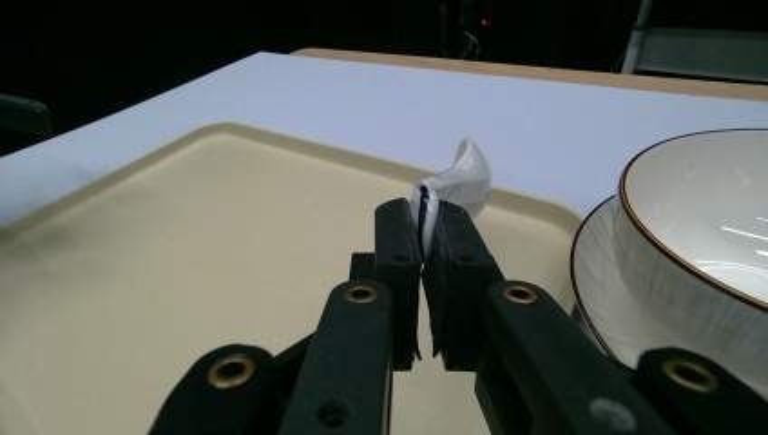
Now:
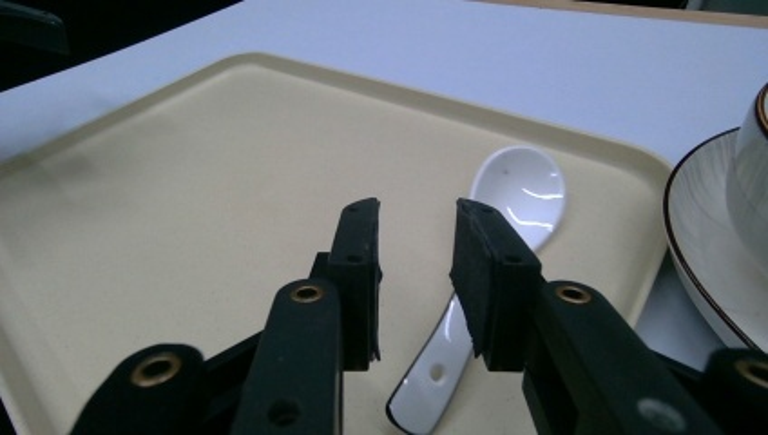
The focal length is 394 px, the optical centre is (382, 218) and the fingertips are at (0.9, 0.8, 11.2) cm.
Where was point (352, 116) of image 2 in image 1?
[316, 182]
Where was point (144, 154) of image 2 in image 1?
[122, 224]
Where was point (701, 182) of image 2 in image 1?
[605, 231]
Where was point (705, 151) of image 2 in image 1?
[606, 208]
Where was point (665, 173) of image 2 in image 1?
[576, 225]
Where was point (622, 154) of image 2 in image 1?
[545, 210]
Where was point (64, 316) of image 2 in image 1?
[41, 387]
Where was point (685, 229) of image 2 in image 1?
[589, 273]
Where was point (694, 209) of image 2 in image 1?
[599, 255]
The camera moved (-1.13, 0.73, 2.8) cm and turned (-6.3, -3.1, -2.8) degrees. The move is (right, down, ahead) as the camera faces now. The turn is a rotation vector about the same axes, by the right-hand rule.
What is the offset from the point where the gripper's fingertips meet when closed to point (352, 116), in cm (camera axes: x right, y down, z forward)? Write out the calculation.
In image 1: (316, 182)
Lens distortion: small
Corrected for the turn = (316, 182) rotated by (6.3, 3.1, 2.8) degrees = (340, 135)
Shift in y = 135 − 116 = 19 px
Pixels from centre = 135 − 218 = -83 px
Depth = (focal length × move down − pixels from centre × move ahead) / shift = (394 × 0.73 − (-83) × 2.8) / 19 = (287.62 − (-232.4)) / 19 = 520.02 / 19 = 27.4 cm
Right of the camera = (x − centre x) × depth / focal length = (352 − 382) × 27.4 / 394 = -2.1 cm
Down from the camera = (y − centre y) × depth / focal length = (116 − 218) × 27.4 / 394 = -7.1 cm
Offset = (right, down, depth) − fingertips = (-2.1, -7.1, 27.4) − (0.9, 0.8, 11.2) = (-3.0, -7.9, 16.2) cm
Is that point where the fingertips would close? no
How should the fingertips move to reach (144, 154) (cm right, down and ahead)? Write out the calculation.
In image 1: (122, 224)
Lens distortion: small
Corrected for the turn = (122, 224) rotated by (6.3, 3.1, 2.8) degrees = (151, 169)
Shift in y = 169 − 154 = 15 px
Pixels from centre = 169 − 218 = -49 px
Depth = (focal length × move down − pixels from centre × move ahead) / shift = (394 × 0.73 − (-49) × 2.8) / 15 = (287.62 − (-137.2)) / 15 = 424.82 / 15 = 28.3 cm
Right of the camera ≈ -17.3 cm
Down from the camera ≈ -4.6 cm
Offset = (right, down, depth) − fingertips = (-17.3, -4.6, 28.3) − (0.9, 0.8, 11.2) = (-18.2, -5.4, 17.1) cm
Is that point where the fingertips would close? no
